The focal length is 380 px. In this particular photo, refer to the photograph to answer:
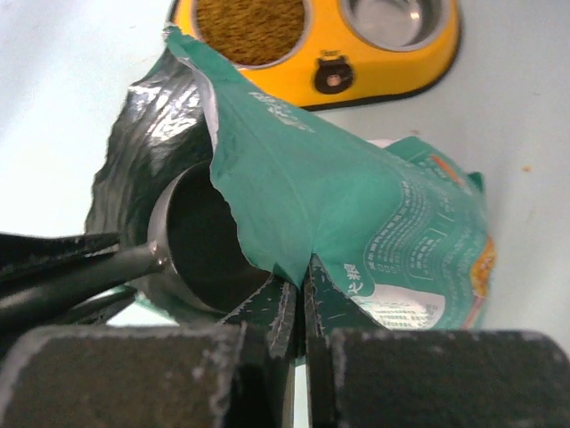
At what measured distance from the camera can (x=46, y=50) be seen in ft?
1.57

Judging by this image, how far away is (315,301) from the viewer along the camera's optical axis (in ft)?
0.30

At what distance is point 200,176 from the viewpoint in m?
0.18

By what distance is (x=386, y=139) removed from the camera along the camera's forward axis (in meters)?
0.47

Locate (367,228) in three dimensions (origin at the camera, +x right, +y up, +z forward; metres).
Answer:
(0.036, -0.006, 0.167)

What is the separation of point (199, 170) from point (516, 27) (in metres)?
0.53

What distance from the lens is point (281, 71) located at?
0.44m

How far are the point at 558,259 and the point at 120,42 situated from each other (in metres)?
0.61

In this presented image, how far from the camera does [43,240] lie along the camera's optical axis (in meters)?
0.12

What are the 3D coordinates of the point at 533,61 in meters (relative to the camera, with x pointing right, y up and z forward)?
(0.332, 0.203, 0.493)

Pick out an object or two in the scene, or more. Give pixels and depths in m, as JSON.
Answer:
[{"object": "yellow double feeder", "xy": [385, 67], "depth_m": 0.446}, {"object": "bag", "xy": [349, 205], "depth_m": 0.159}, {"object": "scoop", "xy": [189, 241], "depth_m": 0.176}]

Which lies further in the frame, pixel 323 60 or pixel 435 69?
pixel 435 69

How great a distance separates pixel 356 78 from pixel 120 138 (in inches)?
13.17

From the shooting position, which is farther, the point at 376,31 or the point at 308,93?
the point at 376,31

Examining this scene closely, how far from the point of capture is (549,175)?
1.555ft

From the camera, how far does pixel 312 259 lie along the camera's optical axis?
0.13m

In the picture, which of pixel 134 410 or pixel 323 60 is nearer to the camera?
pixel 134 410

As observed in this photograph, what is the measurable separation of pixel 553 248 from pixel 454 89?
23.7cm
